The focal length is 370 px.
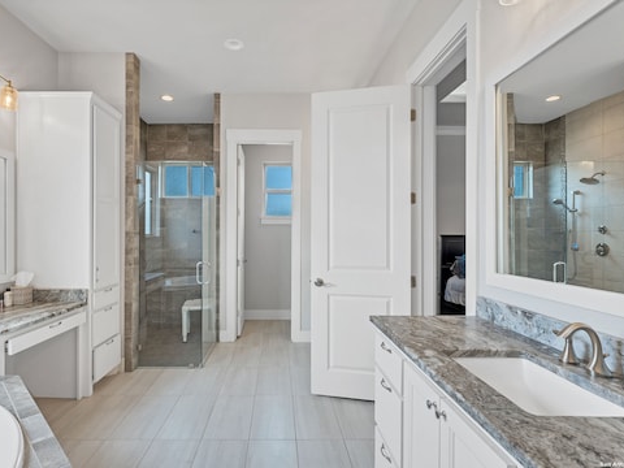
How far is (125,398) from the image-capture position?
2.68 meters

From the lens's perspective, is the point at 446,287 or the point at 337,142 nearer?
the point at 337,142

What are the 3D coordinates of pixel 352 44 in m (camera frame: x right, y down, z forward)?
(0.34, -1.62, 3.25)

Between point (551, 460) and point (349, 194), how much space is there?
221 centimetres

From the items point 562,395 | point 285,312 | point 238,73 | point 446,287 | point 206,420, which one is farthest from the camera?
point 285,312

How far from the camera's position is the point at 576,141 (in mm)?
1270

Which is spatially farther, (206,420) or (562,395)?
(206,420)

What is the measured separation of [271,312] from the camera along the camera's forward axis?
5.38 metres

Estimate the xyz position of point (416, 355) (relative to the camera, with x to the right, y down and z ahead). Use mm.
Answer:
(344, 406, 1286)

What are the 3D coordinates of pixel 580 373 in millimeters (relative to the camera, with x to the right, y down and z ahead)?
(737, 387, 1109)

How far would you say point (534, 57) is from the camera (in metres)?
1.43

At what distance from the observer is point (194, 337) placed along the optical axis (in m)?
3.70

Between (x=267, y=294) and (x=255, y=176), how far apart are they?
174 centimetres

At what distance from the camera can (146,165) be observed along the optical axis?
3561 millimetres

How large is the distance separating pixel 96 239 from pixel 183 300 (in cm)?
124

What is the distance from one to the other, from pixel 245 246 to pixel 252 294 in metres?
0.71

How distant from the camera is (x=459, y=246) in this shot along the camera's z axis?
4713mm

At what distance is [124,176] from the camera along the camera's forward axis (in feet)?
10.5

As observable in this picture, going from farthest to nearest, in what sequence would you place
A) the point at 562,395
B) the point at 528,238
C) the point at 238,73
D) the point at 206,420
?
the point at 238,73 → the point at 206,420 → the point at 528,238 → the point at 562,395

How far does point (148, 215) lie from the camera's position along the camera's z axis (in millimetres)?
3481

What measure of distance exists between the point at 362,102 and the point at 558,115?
1.61 meters

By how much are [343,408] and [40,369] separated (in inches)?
88.0
